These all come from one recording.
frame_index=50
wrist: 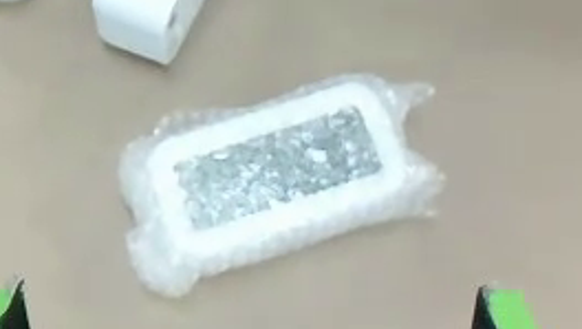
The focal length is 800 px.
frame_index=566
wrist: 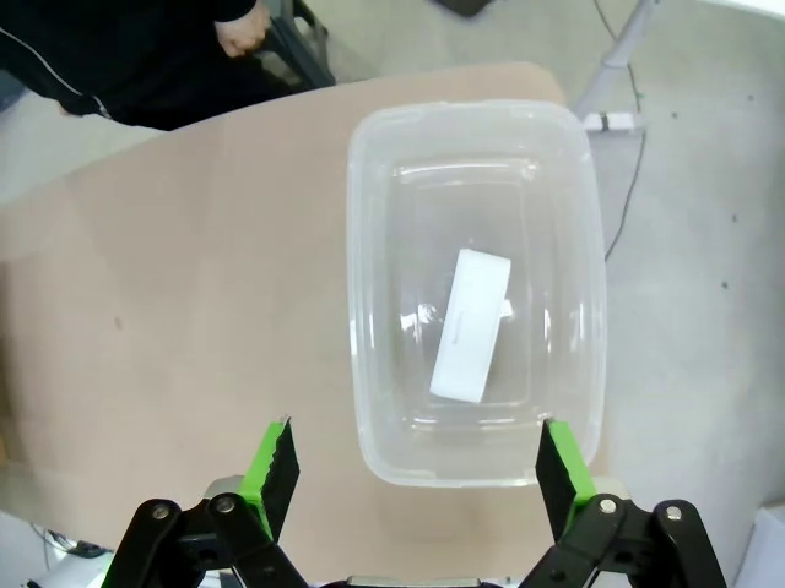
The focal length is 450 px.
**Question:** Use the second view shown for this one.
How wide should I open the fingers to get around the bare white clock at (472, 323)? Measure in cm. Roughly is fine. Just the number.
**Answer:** 5

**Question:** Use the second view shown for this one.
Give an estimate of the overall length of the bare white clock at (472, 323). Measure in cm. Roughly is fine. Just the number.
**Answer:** 13

